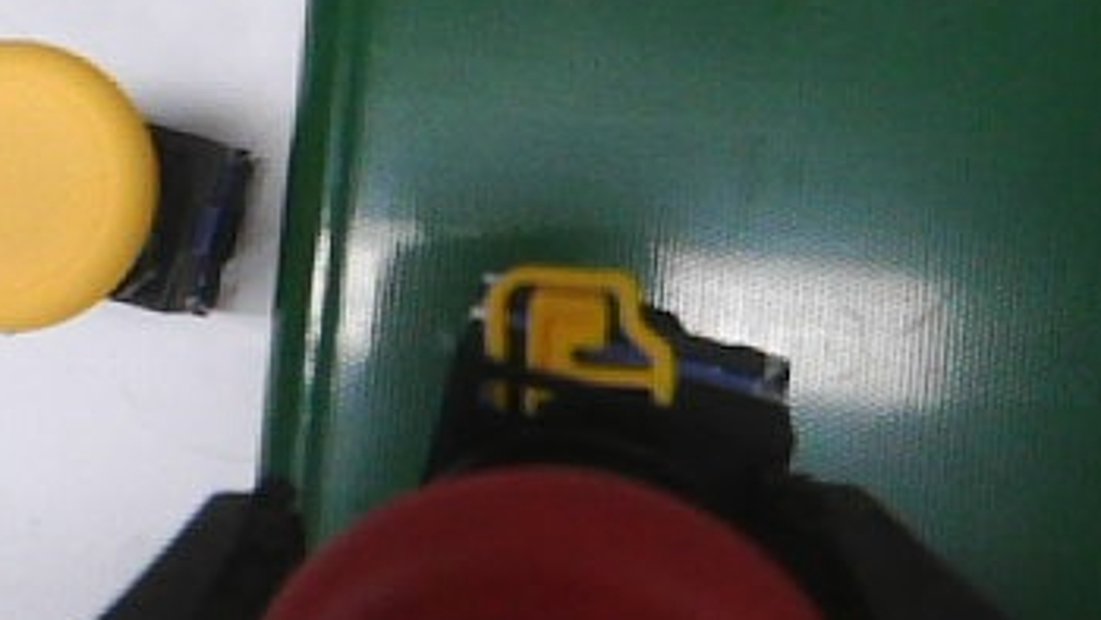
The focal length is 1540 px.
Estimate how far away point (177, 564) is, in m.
0.108
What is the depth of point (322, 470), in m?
0.207
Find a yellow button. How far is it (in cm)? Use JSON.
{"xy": [11, 152], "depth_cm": 20.3}
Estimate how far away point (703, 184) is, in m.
0.208
